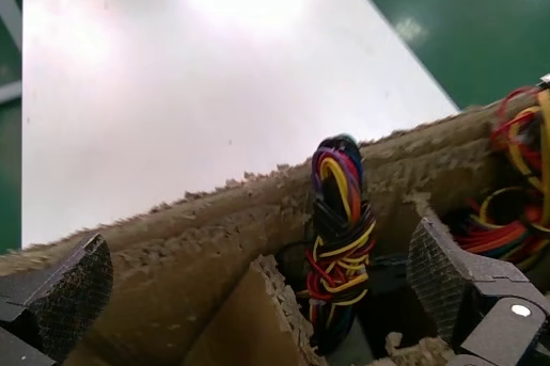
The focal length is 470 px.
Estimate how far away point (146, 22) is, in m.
0.81
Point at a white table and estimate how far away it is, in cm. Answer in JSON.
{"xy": [218, 69], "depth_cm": 71.4}
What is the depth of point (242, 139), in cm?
62.7
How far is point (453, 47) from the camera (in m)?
1.75
